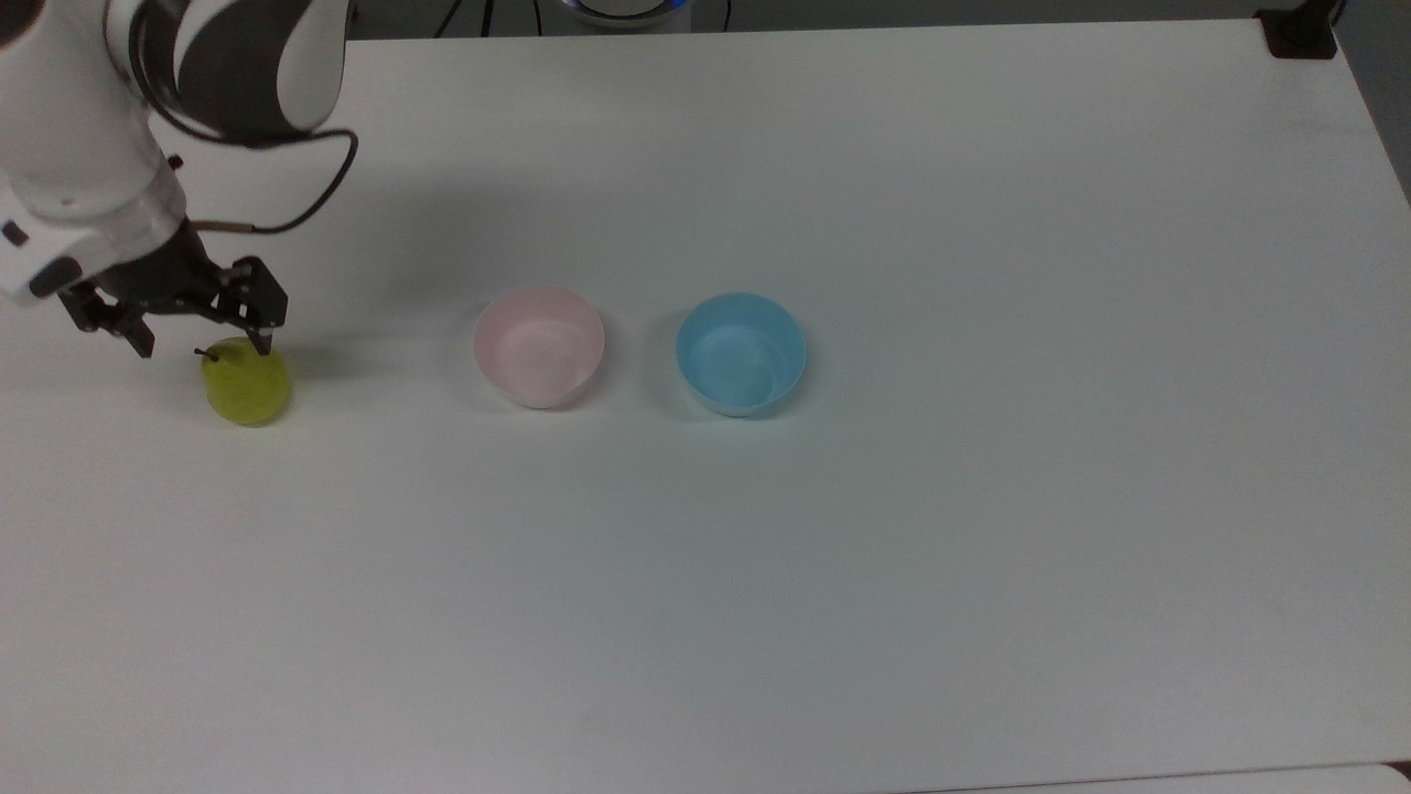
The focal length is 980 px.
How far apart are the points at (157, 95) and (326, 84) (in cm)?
10.1
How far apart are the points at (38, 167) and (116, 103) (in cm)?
5.5
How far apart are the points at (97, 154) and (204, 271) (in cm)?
15.0
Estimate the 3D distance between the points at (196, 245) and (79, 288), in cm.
10.5
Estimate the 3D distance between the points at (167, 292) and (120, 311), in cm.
7.9
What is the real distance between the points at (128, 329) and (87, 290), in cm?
5.2
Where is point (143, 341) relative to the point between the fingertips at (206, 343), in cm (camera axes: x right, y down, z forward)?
-4.1, -0.1, -1.9
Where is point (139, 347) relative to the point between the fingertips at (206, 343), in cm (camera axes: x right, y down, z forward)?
-4.2, 0.5, -2.2
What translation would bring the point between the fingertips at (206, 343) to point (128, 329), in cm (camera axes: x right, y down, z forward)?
-4.0, -0.9, -4.0
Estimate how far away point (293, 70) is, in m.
0.567
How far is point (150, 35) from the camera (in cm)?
55.8
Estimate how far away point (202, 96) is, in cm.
56.5
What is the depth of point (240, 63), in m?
0.553
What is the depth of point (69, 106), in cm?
53.5
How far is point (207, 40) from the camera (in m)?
0.550
